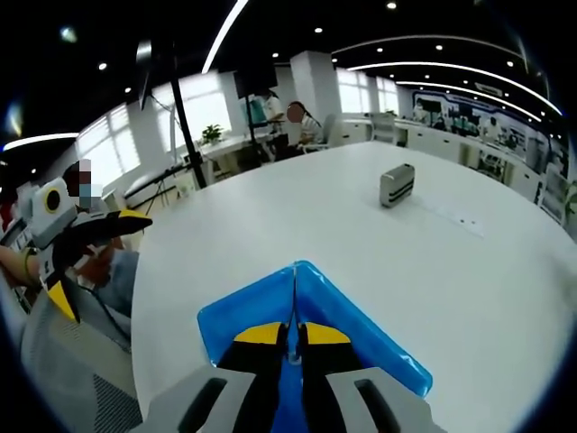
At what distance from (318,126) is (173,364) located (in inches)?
88.48

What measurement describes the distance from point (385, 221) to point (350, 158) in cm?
45.5

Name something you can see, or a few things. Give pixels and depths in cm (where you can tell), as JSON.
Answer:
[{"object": "thin tweezers", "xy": [294, 297]}, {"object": "container", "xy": [360, 343], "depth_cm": 13.3}]

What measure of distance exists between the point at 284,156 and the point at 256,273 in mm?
2088

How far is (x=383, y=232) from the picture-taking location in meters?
0.287

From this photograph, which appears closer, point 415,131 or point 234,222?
point 234,222

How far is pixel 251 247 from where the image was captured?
30.6 cm

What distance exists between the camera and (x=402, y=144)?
2.239 metres

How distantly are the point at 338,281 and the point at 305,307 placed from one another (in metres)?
0.056

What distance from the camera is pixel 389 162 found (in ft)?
1.941

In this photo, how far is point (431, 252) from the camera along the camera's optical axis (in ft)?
0.750

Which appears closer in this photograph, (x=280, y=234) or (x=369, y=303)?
(x=369, y=303)

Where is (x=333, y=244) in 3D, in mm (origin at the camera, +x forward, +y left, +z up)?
(282, -64, -20)

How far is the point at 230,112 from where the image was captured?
348.1 cm

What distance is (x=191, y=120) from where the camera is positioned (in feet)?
10.145

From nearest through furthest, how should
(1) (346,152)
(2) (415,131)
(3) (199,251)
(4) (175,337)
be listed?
(4) (175,337) → (3) (199,251) → (1) (346,152) → (2) (415,131)

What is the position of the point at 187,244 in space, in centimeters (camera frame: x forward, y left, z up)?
(34.3, 20.7, -2.7)

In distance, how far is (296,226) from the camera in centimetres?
33.7
